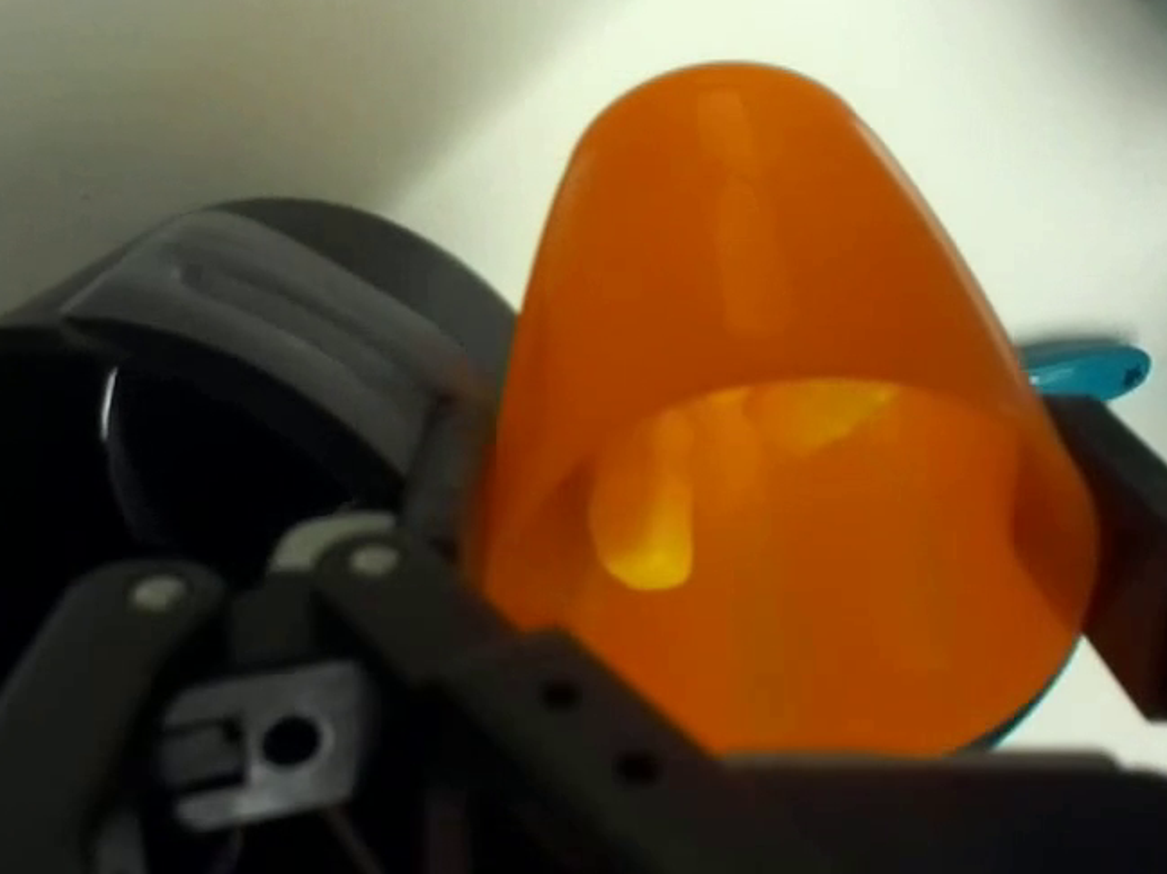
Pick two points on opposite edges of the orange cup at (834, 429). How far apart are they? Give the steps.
True span: about 6.4 cm
Opposite edges: (511, 356), (1076, 485)
Span in pixels = sqrt((1076 - 511)^2 + (485 - 356)^2) = 580 px
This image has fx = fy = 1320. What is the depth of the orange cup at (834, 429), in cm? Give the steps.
Distance from the camera = focal length * true span / span in pixels = 1320 * 6.4 / 580 = 14.6 cm
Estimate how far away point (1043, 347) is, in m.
0.347
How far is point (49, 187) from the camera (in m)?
0.245
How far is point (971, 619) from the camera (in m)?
0.159
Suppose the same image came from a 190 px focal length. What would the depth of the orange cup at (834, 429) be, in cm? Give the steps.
Distance from the camera = focal length * true span / span in pixels = 190 * 6.4 / 580 = 2.1 cm
